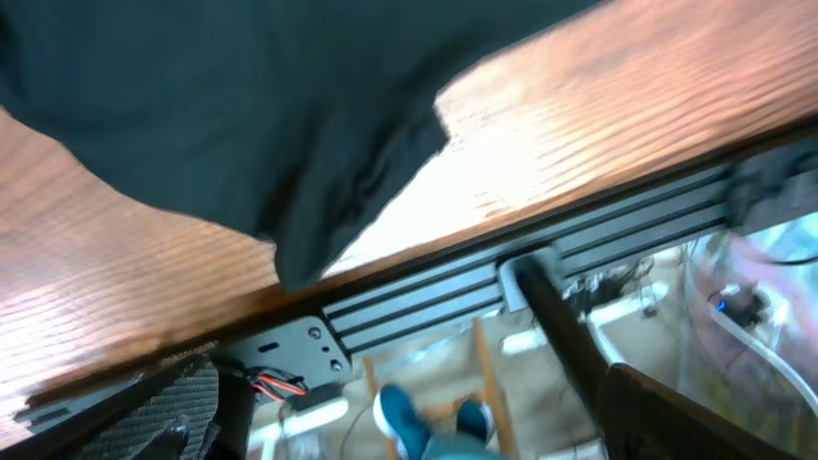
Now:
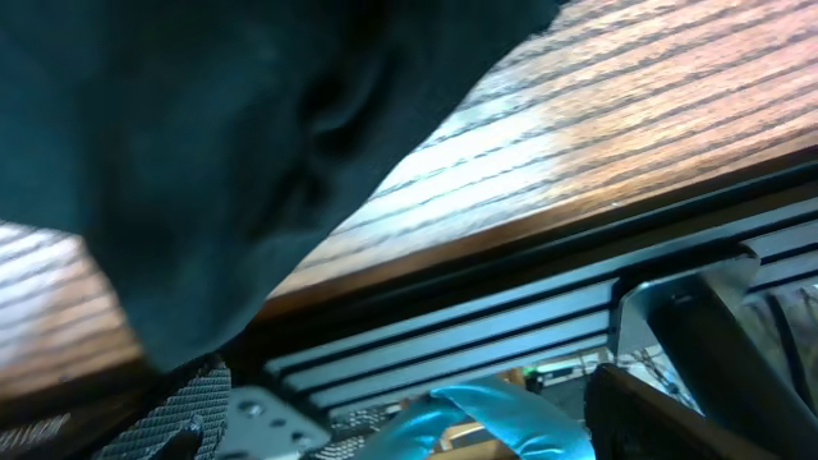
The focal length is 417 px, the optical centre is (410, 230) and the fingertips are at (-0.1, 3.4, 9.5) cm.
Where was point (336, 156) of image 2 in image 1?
[365, 199]
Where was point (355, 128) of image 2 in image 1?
[375, 186]
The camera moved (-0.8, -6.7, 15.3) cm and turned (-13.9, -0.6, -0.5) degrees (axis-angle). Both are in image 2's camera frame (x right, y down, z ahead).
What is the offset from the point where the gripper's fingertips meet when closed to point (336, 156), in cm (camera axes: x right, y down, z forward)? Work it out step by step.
Same point in image 1: (365, 199)
Lens distortion: small
Without the rotation = (365, 199) rotated by (13.9, 0.6, 0.5) degrees = (368, 93)
Parallax in y = 93 − 156 = -63 px
Pixels from centre = 93 − 230 = -137 px
Depth = (focal length × move down − pixels from centre × move ahead) / parallax = (417 × (-6.7) − (-137) × 15.3) / (-63) = (-2793.9 − (-2096.1)) / (-63) = -697.8 / (-63) = 11.1 cm
Right of the camera = (x − centre x) × depth / focal length = (336 − 410) × 11.1 / 417 = -2.0 cm
Down from the camera = (y − centre y) × depth / focal length = (156 − 230) × 11.1 / 417 = -2.0 cm
Offset = (right, down, depth) − fingertips = (-2.0, -2.0, 11.1) − (-0.1, 3.4, 9.5) = (-1.9, -5.4, 1.6) cm
Between the fingers? no
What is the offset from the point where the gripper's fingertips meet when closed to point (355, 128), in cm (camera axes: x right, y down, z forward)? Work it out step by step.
Same point in image 1: (375, 186)
Lens distortion: small
Without the rotation = (375, 186) rotated by (13.9, 0.6, 0.5) degrees = (378, 79)
Parallax in y = 79 − 128 = -49 px
Pixels from centre = 79 − 230 = -151 px
Depth = (focal length × move down − pixels from centre × move ahead) / parallax = (417 × (-6.7) − (-151) × 15.3) / (-49) = (-2793.9 − (-2310.3)) / (-49) = -483.6 / (-49) = 9.9 cm
Right of the camera = (x − centre x) × depth / focal length = (355 − 410) × 9.9 / 417 = -1.3 cm
Down from the camera = (y − centre y) × depth / focal length = (128 − 230) × 9.9 / 417 = -2.4 cm
Offset = (right, down, depth) − fingertips = (-1.3, -2.4, 9.9) − (-0.1, 3.4, 9.5) = (-1.2, -5.8, 0.4) cm
Between the fingers? no
